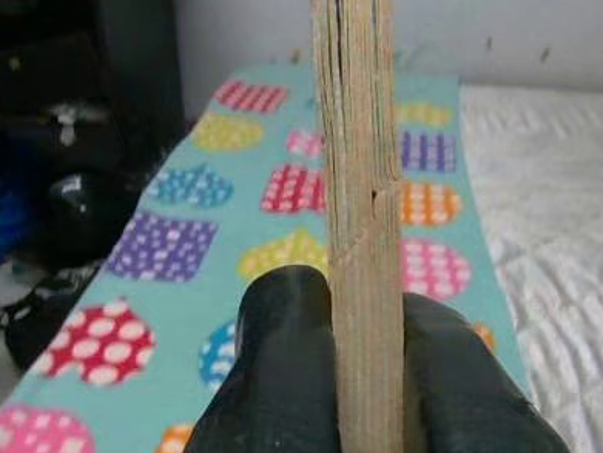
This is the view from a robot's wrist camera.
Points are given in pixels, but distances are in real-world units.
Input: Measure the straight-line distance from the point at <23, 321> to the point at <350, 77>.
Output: 117.9 cm.
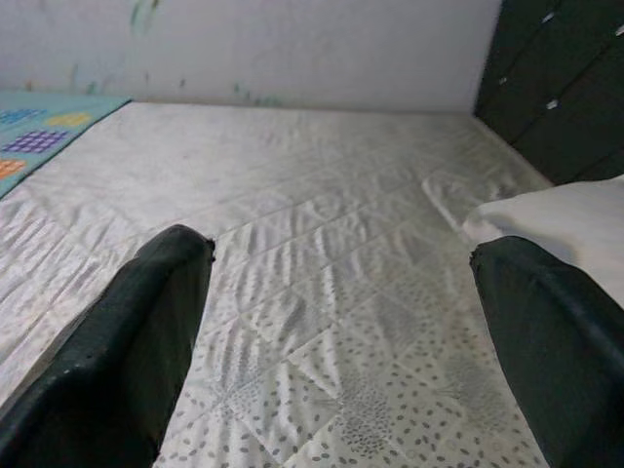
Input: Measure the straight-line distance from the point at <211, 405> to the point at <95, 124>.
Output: 102.8 cm.
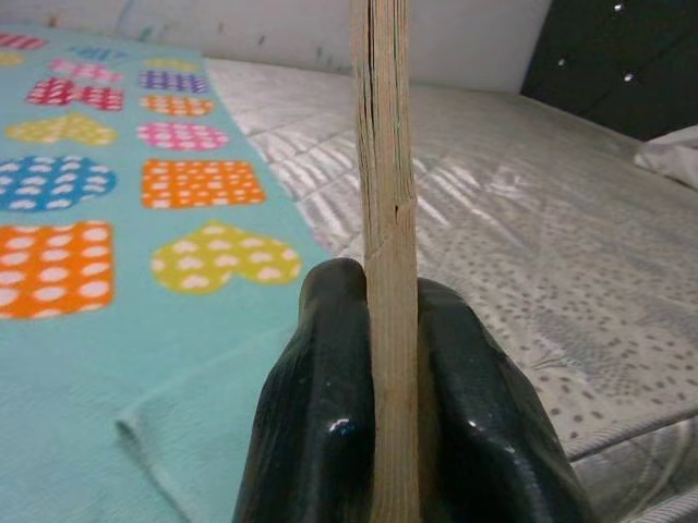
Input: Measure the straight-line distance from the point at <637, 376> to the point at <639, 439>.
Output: 6.8 cm.
